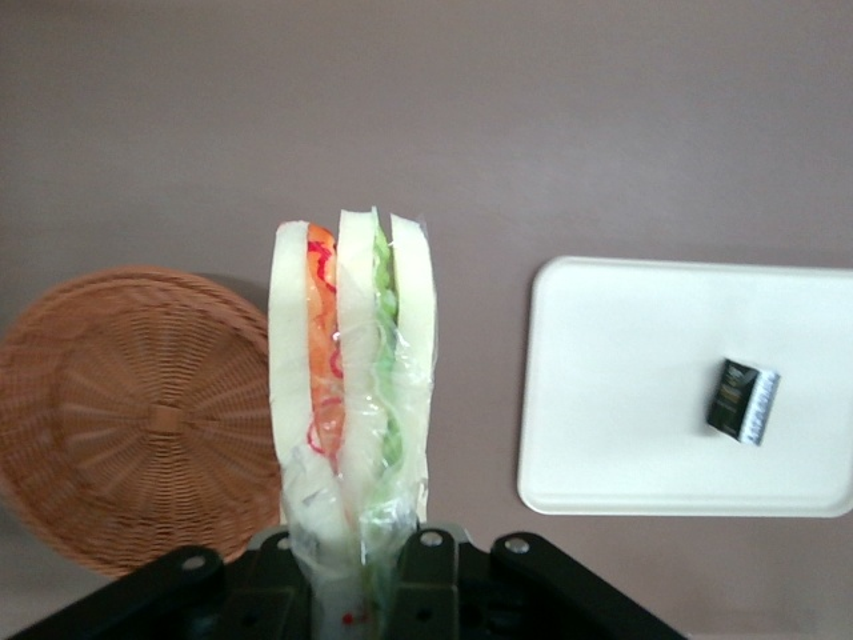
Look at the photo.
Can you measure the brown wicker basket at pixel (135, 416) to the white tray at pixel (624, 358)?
That's roughly 48.3 centimetres.
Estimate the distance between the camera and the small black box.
That's 50.1 centimetres.
